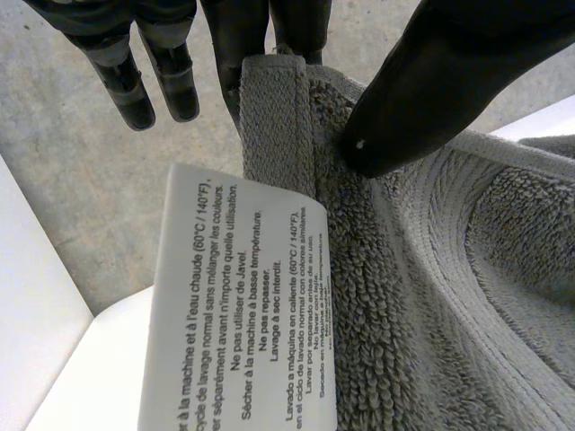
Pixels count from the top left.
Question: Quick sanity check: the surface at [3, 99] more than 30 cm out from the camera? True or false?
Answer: True

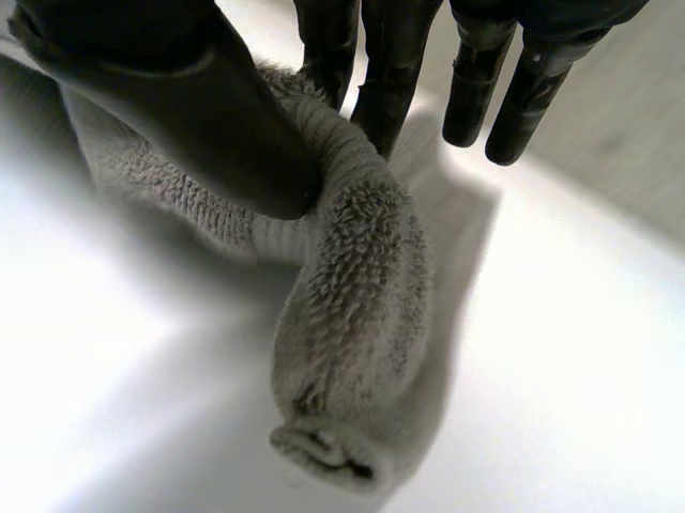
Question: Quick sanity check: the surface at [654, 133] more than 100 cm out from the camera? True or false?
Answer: False

